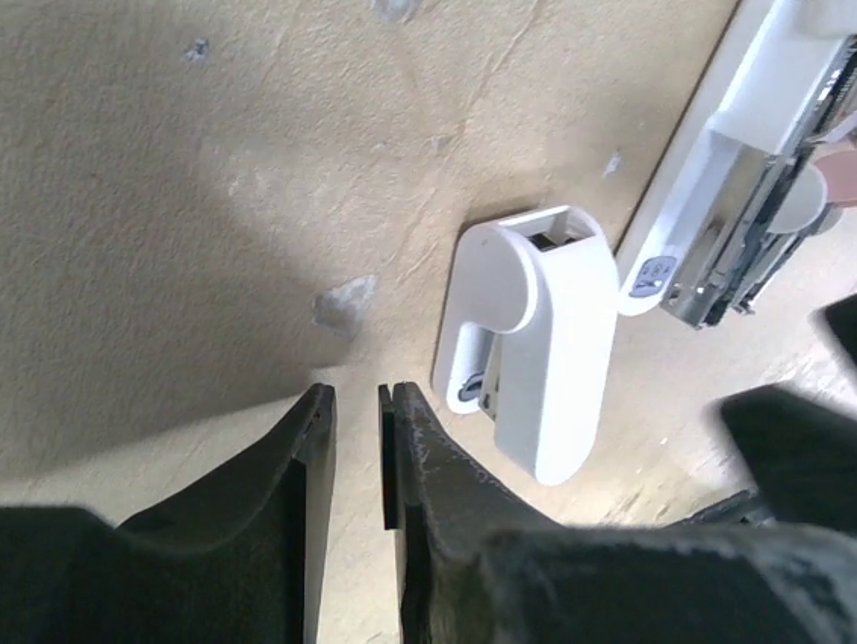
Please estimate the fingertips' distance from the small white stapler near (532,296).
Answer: I estimate 4.3 centimetres.
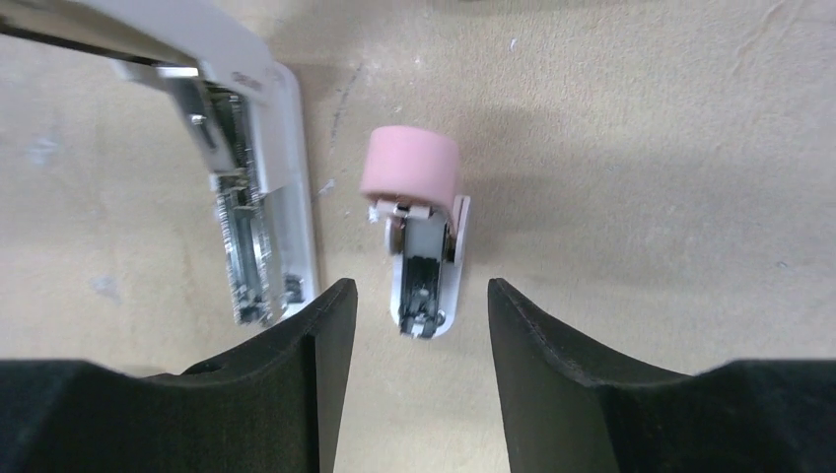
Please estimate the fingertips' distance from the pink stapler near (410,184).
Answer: I estimate 6.4 centimetres.
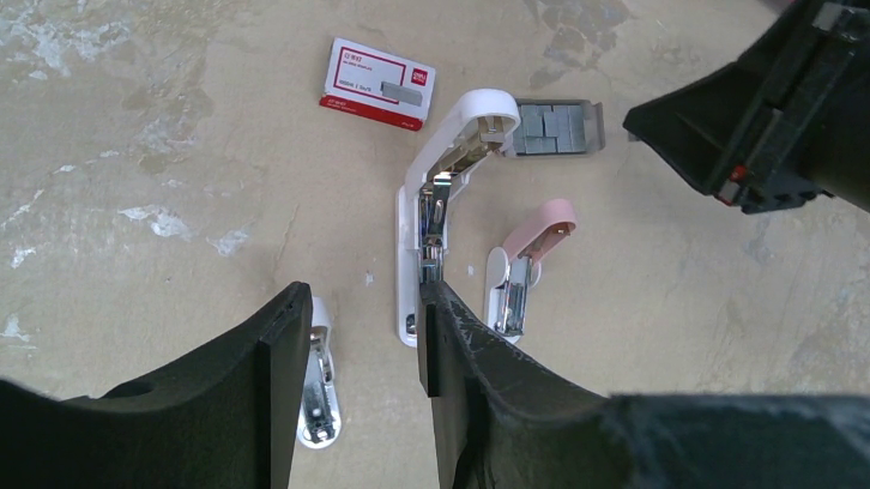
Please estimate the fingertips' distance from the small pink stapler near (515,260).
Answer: I estimate 20.7 centimetres.
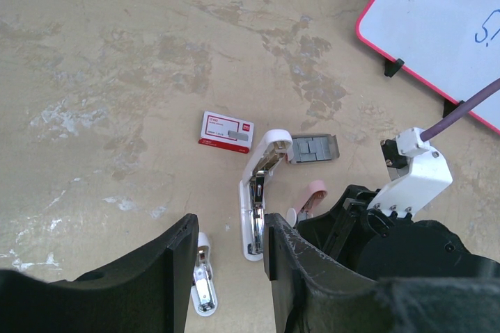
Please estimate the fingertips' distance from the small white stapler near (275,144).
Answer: I estimate 16.7 centimetres.
